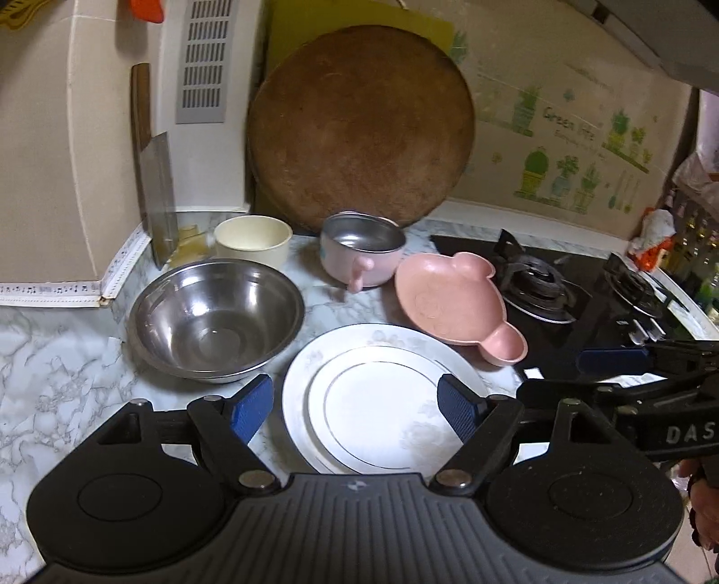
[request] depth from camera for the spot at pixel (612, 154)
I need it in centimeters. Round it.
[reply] From the viewpoint of this photo, the spot at pixel (612, 154) is 70 centimeters away.
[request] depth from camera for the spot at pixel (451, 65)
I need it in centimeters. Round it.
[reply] From the viewpoint of this photo, the spot at pixel (451, 65) is 42 centimeters away.
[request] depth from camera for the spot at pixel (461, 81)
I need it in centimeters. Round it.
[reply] From the viewpoint of this photo, the spot at pixel (461, 81) is 44 centimeters away.
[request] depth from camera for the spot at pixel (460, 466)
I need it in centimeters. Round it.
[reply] From the viewpoint of this photo, the spot at pixel (460, 466) is 6 centimeters away.
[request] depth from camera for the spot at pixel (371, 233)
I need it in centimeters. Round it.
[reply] From the viewpoint of this photo, the spot at pixel (371, 233) is 53 centimeters away.
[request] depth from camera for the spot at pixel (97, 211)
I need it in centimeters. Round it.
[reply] From the viewpoint of this photo, the spot at pixel (97, 211) is 28 centimeters away.
